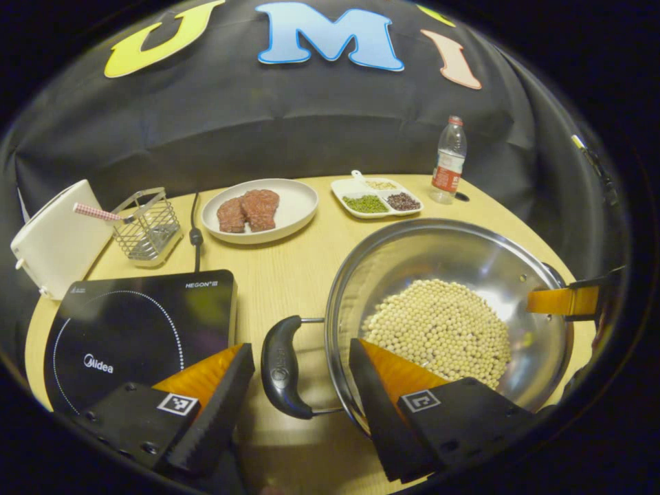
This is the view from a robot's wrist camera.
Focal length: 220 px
What depth does the camera see the surface at 376,338 at, in cm? Roughly is fine. Answer in JSON.
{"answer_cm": 20}
Estimate the distance that separates the surface at 363,125 and the wooden table at 282,275. Give it in cm. Roughly is fine. Answer in JSON.
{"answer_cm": 46}
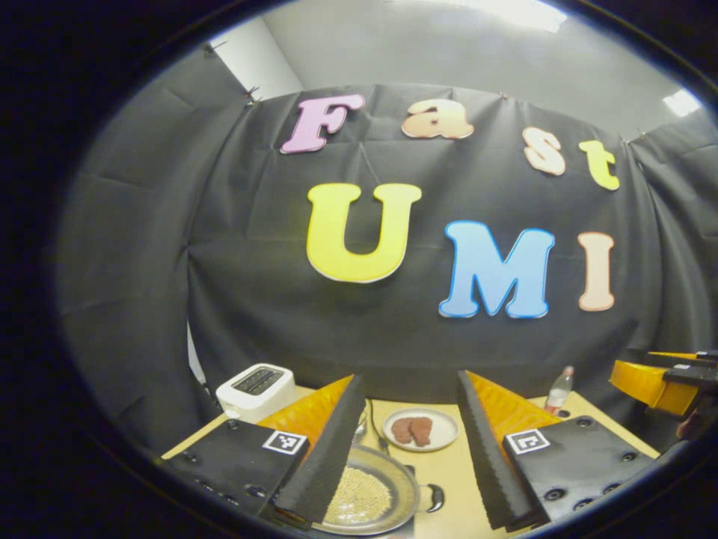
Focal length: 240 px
What depth does the camera see the surface at 437,206 at, in cm? Roughly is fine. Answer in JSON.
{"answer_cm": 52}
Estimate the distance that separates the surface at 437,206 and the surface at 327,108. Give it in cm. Roughly is fine. Answer in JSON.
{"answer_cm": 54}
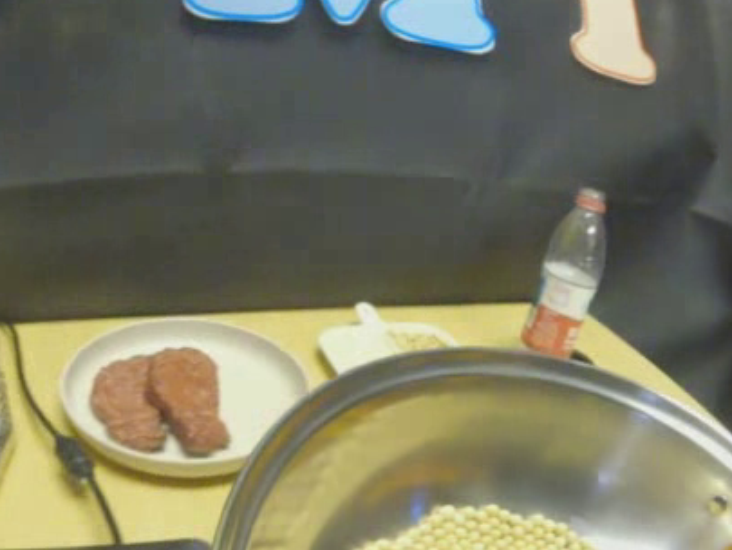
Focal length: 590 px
What depth does the camera see the steel pot at 606,456 at, in cm? Roughly is fine. Answer in JSON.
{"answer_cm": 28}
Estimate the distance that separates the surface at 201,366 and the steel pot at 606,456. Give it in cm. Roughly is fine. Answer in JSON.
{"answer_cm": 37}
